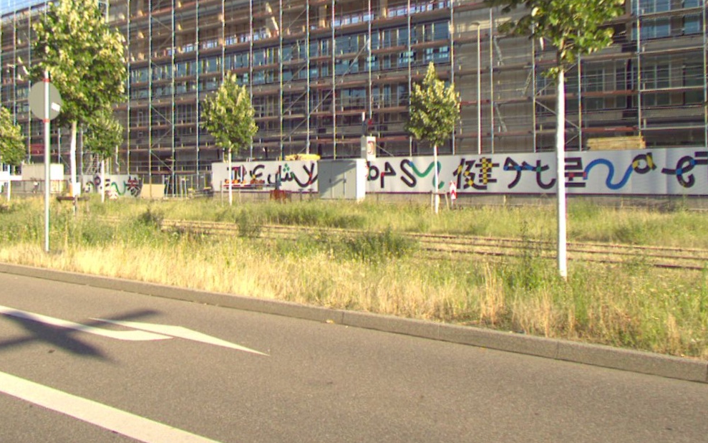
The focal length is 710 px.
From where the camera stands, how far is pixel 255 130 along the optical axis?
108 feet

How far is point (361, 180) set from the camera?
31108 mm

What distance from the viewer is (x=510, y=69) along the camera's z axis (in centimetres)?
4493

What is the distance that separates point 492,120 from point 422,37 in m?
7.46

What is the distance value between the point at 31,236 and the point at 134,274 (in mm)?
4971

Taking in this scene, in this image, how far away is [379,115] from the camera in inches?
2008

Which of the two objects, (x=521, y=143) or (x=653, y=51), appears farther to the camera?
(x=521, y=143)

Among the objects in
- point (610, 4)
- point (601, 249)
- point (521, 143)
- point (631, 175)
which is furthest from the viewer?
point (521, 143)

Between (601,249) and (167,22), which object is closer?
(601,249)

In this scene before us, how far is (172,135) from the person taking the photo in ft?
207

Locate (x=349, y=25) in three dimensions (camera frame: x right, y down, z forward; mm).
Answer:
(-385, -15656, 58243)

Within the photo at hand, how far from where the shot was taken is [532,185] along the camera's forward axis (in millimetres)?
38122

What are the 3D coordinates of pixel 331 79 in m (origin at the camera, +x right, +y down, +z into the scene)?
(-1.77, -10.45, 53.57)

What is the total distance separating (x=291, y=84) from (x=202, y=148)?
1096 centimetres

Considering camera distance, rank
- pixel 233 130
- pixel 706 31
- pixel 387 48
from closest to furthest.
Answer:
pixel 233 130 → pixel 706 31 → pixel 387 48

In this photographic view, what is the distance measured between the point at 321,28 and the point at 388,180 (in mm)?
16576

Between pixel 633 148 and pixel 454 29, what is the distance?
15.7 metres

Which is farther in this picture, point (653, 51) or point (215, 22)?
point (215, 22)

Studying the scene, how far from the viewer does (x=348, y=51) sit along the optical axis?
2053 inches

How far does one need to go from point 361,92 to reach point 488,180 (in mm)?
17130

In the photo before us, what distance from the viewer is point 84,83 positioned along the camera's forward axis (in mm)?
14086

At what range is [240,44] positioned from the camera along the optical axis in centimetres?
5833

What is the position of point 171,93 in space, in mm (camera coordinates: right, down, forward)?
(-15999, -10897, 60796)
